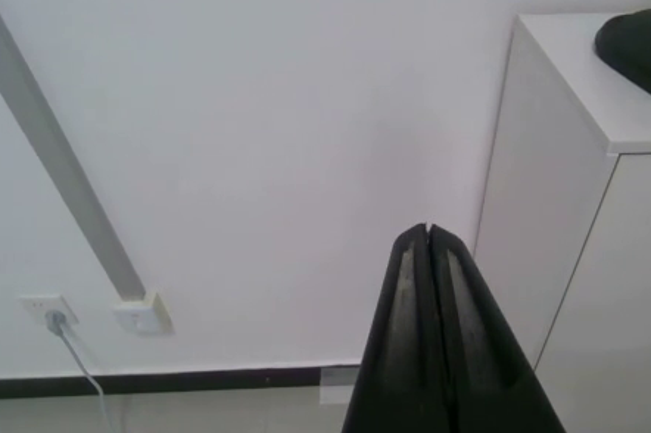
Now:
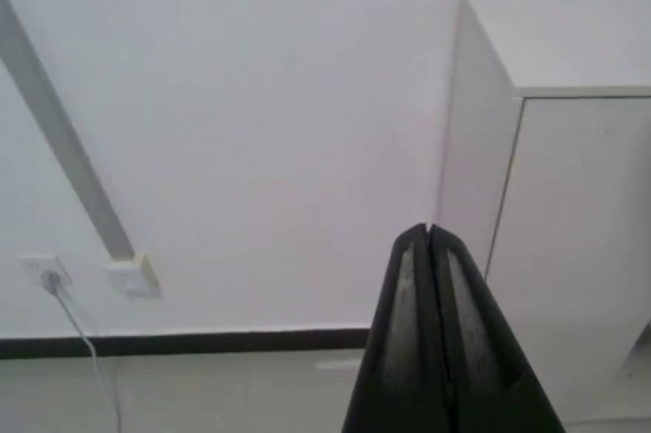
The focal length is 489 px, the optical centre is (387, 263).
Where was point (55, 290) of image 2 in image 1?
[59, 330]
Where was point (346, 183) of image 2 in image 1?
[376, 218]
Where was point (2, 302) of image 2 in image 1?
[3, 342]
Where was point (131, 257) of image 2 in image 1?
[142, 296]
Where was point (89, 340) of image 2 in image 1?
[94, 379]
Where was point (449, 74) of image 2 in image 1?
[494, 102]
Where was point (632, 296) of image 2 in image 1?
out of view
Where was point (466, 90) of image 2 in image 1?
[519, 125]
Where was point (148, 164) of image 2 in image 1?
[159, 201]
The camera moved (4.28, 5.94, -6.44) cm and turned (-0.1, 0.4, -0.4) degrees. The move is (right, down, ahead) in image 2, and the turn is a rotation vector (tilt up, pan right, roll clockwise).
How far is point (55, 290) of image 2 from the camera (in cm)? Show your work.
Match in image 1: (59, 330)
Lens distortion: small
Without the rotation = (59, 330) rotated by (0.1, -0.4, 0.4) degrees = (54, 327)
Parallax in y = 327 - 290 = 37 px
Pixels from centre = 327 - 263 = 64 px
Depth = (focal length * move down - pixels from centre * move ahead) / parallax = (489 * 5.94 - 64 * (-6.44)) / 37 = (2904.66 - (-412.16)) / 37 = 3316.82 / 37 = 89.6 cm
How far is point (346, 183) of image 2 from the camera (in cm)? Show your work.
Match in image 1: (376, 218)
Lens distortion: small
Without the rotation = (376, 218) rotated by (0.1, -0.4, 0.4) degrees = (373, 217)
Parallax in y = 217 - 183 = 34 px
Pixels from centre = 217 - 263 = -46 px
Depth = (focal length * move down - pixels from centre * move ahead) / parallax = (489 * 5.94 - (-46) * (-6.44)) / 34 = (2904.66 - 296.24) / 34 = 2608.42 / 34 = 76.7 cm
